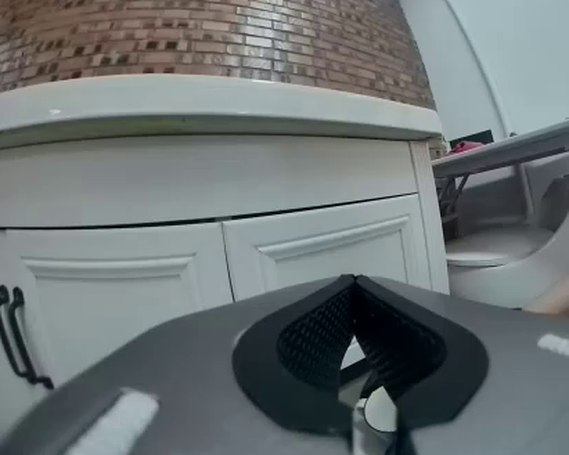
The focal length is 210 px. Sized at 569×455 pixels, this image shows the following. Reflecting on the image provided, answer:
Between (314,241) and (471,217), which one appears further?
(471,217)

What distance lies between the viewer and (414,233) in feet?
0.98

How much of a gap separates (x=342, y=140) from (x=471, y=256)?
0.50 m

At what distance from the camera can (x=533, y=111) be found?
0.43m

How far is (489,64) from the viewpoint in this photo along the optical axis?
0.55 metres

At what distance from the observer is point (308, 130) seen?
24.8 centimetres

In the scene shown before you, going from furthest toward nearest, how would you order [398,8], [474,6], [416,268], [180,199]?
[398,8], [474,6], [416,268], [180,199]

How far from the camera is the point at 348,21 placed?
2.808 feet

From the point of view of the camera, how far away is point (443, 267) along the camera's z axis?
1.028 feet

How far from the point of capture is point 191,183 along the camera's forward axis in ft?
0.76

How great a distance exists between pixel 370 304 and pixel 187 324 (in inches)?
3.03

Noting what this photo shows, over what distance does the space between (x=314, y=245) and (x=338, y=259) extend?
1.59 inches

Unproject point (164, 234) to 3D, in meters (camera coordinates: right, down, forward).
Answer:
(-0.128, 0.011, 0.225)

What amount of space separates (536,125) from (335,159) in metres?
1.18

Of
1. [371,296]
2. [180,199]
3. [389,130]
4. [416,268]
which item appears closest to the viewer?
[371,296]

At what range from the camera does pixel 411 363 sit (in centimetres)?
6.8

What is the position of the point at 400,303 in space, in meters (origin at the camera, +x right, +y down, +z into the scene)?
(0.046, 0.034, 0.078)

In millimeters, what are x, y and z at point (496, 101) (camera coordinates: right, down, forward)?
(1086, -635, 590)

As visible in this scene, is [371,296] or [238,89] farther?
[238,89]

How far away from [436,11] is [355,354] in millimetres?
1987

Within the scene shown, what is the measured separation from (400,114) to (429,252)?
24.3 cm

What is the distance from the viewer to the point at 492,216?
75.0 cm
